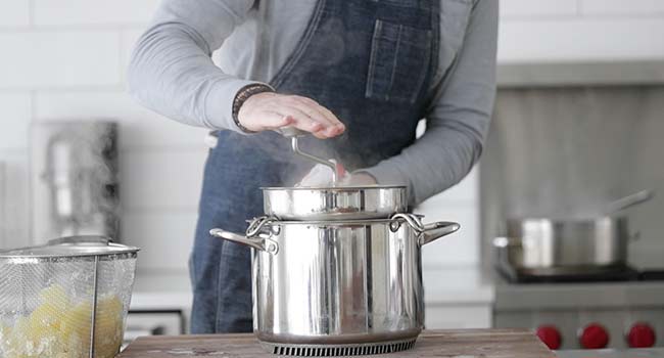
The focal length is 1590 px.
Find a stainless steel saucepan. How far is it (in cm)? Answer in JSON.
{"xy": [337, 283], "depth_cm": 225.6}
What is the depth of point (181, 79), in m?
2.432
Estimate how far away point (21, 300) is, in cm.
224.2
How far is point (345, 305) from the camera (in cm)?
225.5
